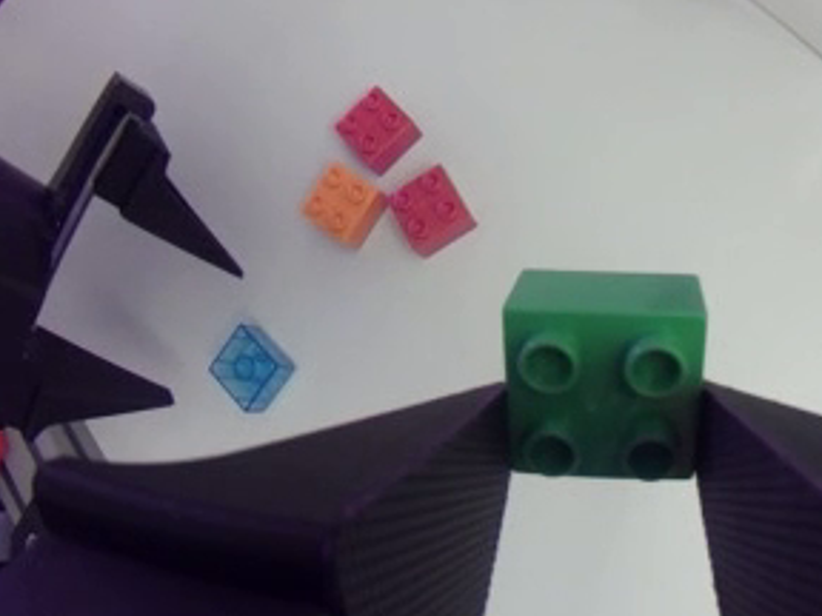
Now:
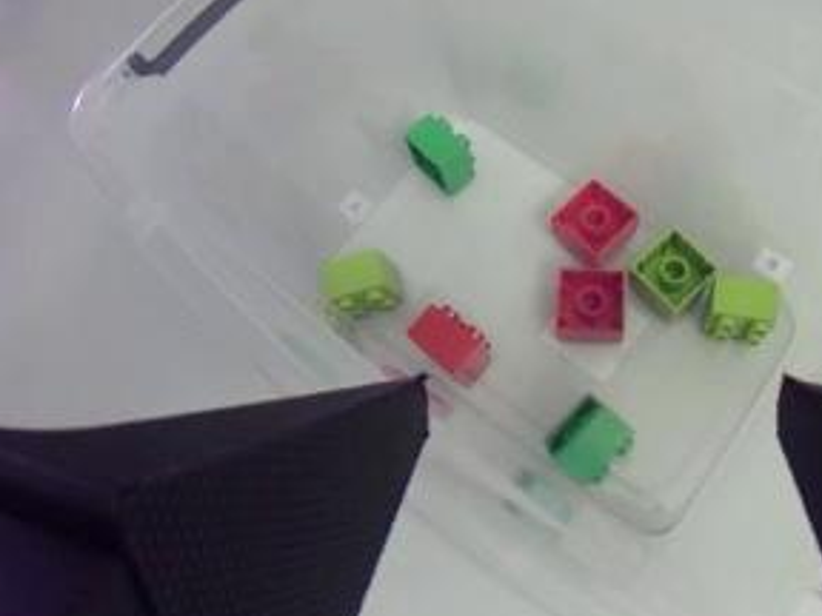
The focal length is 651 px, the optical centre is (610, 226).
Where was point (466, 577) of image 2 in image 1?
[692, 93]
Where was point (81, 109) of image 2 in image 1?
out of view
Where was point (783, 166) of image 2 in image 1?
out of view
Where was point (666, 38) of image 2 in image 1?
out of view
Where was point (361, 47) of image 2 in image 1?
out of view
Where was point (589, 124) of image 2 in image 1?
out of view
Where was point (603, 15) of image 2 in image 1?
out of view
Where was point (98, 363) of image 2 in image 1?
out of view
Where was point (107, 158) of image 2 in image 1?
out of view
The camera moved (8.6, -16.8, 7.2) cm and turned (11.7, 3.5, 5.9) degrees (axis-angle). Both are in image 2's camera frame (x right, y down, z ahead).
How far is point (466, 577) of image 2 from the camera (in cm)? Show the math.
Same point in image 1: (692, 93)
Lens distortion: too large to triangulate
Depth by eye ~ 26.8 cm
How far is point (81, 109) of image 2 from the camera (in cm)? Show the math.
Same point in image 1: out of view, so can't triangulate
Depth by eye ~ 16.9 cm
